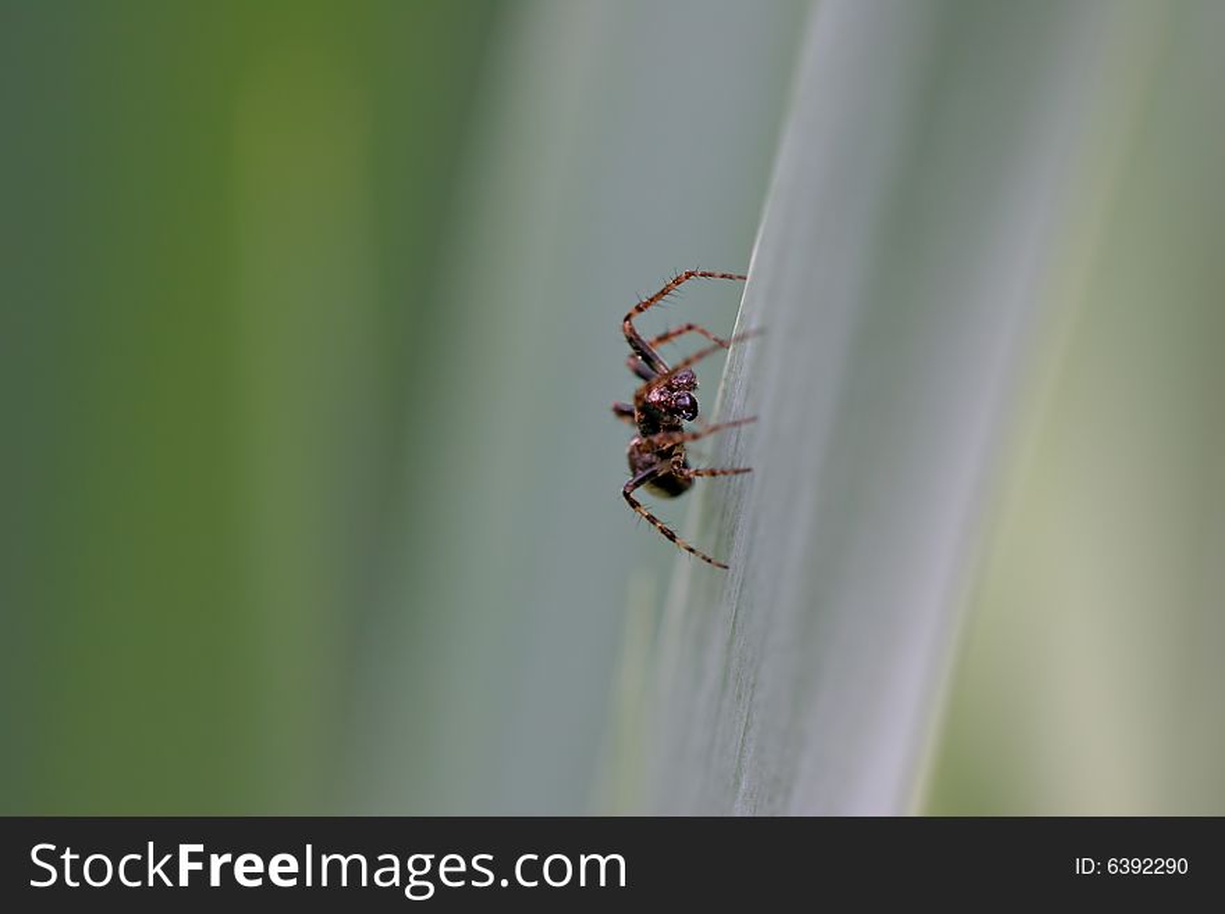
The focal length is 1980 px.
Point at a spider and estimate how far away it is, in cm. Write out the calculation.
Location: (668, 409)
Edges: (663, 534), (677, 276)
Apparent span = √((677 - 663)² + (534 - 276)²) = 258 px
Real span ≈ 1.1 cm
Distance from the camera = focal length · real span / apparent span = 1980 · 1.1 / 258 = 8.4 cm
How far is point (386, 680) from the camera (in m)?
0.068
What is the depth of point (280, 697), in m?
0.067
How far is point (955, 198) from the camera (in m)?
0.051
